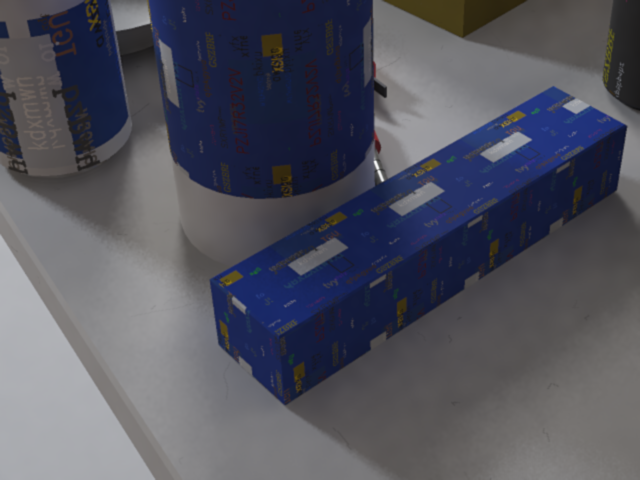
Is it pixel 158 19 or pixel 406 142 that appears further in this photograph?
pixel 406 142

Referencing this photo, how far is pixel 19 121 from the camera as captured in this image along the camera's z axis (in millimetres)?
524

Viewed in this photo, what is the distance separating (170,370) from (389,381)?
0.279 feet

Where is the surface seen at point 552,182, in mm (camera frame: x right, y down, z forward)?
(96, -24, 486)

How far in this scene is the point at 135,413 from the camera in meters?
0.440

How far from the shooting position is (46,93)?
0.514m

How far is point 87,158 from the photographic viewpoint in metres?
0.543

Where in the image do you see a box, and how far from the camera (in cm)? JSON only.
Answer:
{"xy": [413, 241], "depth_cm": 45.1}

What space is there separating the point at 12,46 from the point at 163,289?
12.2 cm

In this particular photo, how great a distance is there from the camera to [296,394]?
439 mm

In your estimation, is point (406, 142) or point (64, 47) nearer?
point (64, 47)

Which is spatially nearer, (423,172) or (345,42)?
(345,42)

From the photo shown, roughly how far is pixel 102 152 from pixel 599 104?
244mm

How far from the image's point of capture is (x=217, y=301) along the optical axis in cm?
44.4

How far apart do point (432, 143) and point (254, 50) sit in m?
0.158

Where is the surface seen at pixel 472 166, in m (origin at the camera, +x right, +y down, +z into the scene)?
(0.063, -0.030, 0.485)

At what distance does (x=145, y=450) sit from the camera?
0.445m

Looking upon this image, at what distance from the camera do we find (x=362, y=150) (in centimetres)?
48.1
